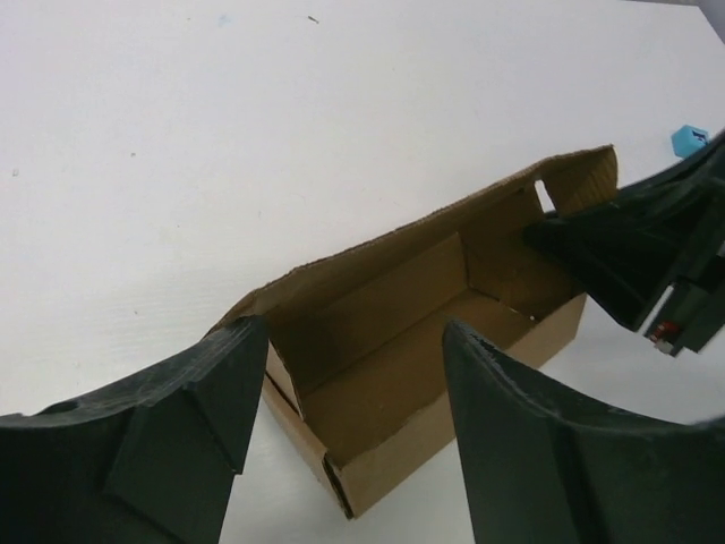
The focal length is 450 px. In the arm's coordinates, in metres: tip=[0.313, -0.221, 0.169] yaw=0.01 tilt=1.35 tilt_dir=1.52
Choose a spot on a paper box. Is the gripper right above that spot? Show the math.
Paper box: at (419, 353)
Where the gripper would land: (298, 401)
Offset right in the picture ≈ 0.080 m
Offset up in the picture ≈ 0.034 m
Picture right, in the arm's axes = (cos(yaw), sin(yaw)) = (cos(0.01), sin(0.01)) = (1.000, 0.010)
Picture up, in the arm's axes = (-sin(yaw), cos(yaw)) = (-0.010, 1.000)
Move = offset right × picture right + offset up × picture up = 0.080 × (1.000, 0.010) + 0.034 × (-0.010, 1.000) = (0.080, 0.035) m
New position = tip + move = (0.313, -0.221) + (0.080, 0.035) = (0.393, -0.186) m
Length of the move = √(0.080² + 0.035²) = 0.087 m
Lined up (within 0.02 m)? 0.087 ≥ 0.02, so no
